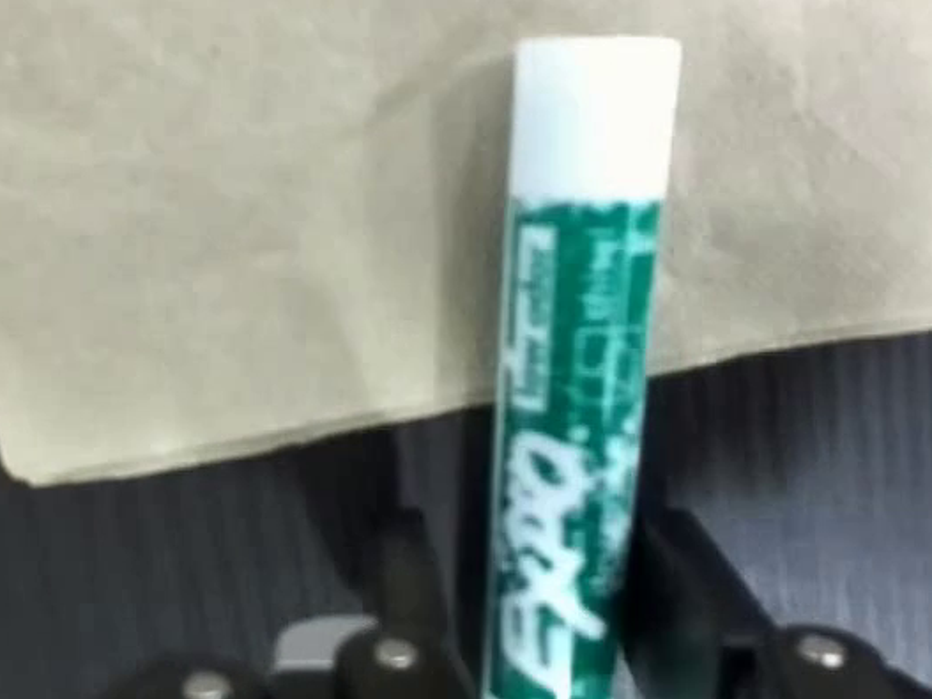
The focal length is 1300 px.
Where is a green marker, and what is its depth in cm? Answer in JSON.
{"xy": [582, 305], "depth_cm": 14.2}
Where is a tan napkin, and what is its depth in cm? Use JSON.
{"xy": [207, 220], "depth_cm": 16.1}
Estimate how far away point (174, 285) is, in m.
0.164
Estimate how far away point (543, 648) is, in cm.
15.5
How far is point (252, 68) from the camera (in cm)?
15.6
